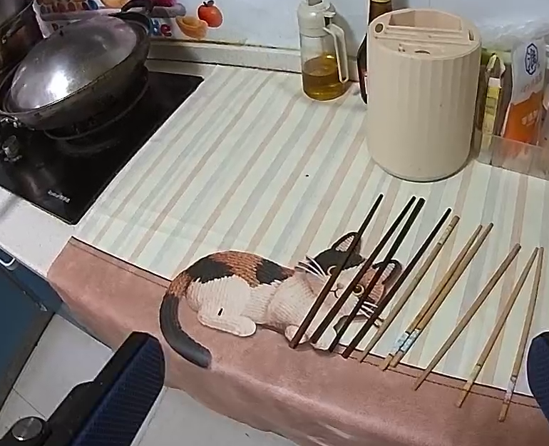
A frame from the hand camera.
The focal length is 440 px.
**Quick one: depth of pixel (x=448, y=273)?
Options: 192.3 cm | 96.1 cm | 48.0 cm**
48.0 cm

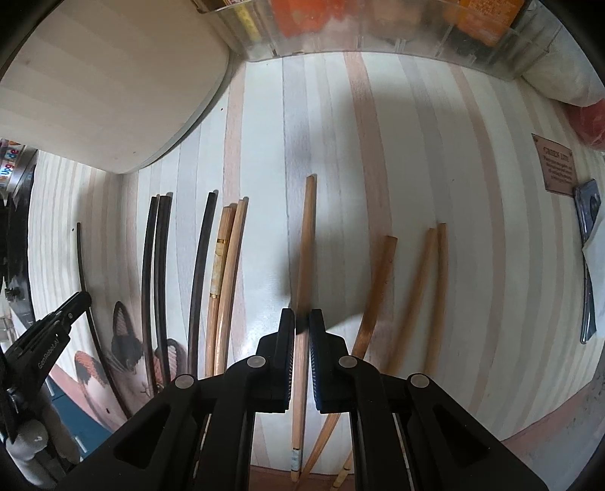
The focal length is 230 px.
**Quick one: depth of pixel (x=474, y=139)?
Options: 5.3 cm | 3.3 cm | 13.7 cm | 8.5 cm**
8.5 cm

